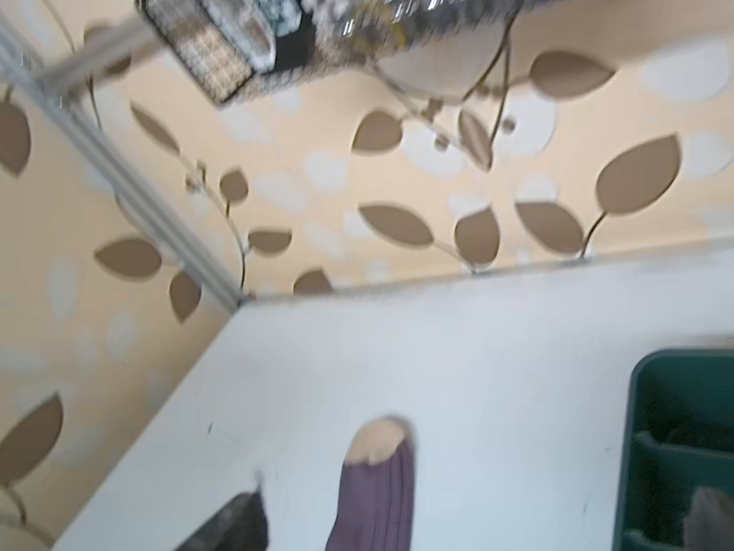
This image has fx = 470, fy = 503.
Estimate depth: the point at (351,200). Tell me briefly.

The point at (351,200) sits about 679 millimetres away.

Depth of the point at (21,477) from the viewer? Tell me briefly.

About 758 millimetres from the camera.

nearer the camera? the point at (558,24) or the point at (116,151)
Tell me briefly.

The closer one is the point at (558,24).

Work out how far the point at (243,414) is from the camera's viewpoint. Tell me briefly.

691 millimetres, roughly.

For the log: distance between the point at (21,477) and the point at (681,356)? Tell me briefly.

About 832 millimetres, straight-line.

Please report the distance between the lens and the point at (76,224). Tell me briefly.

Close to 826 millimetres.

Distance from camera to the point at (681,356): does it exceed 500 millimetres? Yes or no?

no

